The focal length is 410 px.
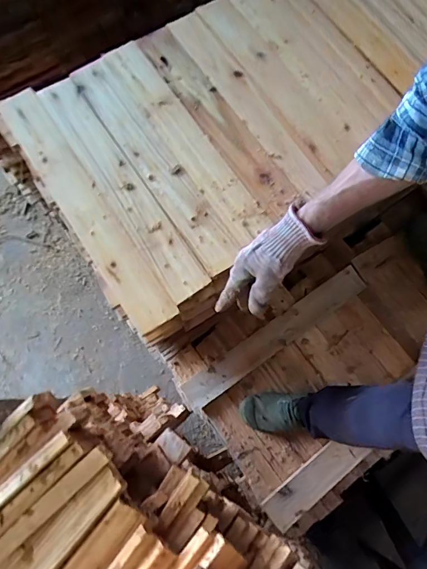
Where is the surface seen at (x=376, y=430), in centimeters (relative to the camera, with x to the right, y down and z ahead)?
(24.2, 21.7, 60.8)

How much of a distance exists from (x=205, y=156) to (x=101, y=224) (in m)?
0.220

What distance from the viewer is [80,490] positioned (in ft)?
2.019

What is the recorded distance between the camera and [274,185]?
73.2 cm

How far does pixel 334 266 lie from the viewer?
3.694 feet

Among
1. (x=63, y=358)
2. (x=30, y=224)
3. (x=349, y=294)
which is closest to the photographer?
(x=349, y=294)

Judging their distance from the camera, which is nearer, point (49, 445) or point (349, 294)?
point (49, 445)

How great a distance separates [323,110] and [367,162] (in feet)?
1.290

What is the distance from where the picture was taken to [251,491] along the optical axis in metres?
1.032

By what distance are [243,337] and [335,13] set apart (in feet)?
2.488

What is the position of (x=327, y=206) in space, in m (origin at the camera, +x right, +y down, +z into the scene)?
(0.133, -0.091, 0.479)

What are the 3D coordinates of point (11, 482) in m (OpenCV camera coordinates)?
(-0.287, 0.283, 0.585)

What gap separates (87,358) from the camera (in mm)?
2207

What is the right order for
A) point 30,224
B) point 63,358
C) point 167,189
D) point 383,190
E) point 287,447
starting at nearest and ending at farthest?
point 383,190, point 167,189, point 287,447, point 63,358, point 30,224

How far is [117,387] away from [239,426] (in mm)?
1313

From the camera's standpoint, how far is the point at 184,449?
883 millimetres

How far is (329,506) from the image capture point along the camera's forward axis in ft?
3.122

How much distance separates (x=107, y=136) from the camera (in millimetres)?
758

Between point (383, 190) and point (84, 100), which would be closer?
point (383, 190)

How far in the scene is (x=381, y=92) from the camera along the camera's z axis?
79.5cm

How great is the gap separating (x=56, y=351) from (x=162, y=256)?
5.712 ft

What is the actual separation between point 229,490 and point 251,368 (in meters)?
0.804

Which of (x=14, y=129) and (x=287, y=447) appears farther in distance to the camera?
(x=287, y=447)
